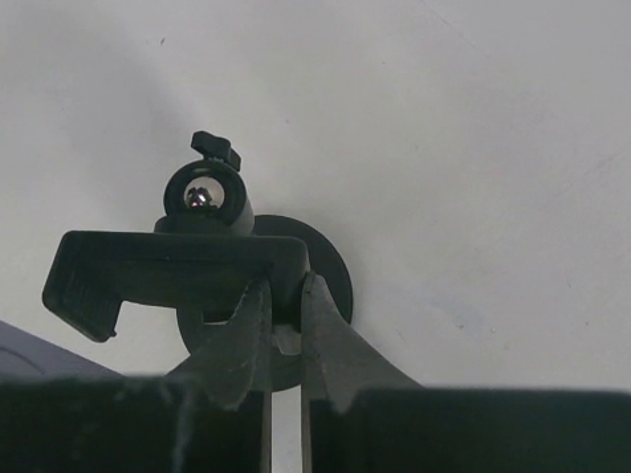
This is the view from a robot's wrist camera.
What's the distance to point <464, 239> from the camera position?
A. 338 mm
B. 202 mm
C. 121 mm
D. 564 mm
A.
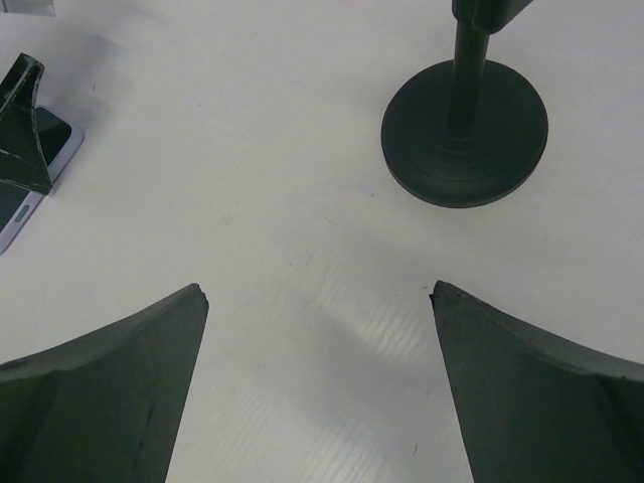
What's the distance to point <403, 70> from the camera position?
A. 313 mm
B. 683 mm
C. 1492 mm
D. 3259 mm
A.
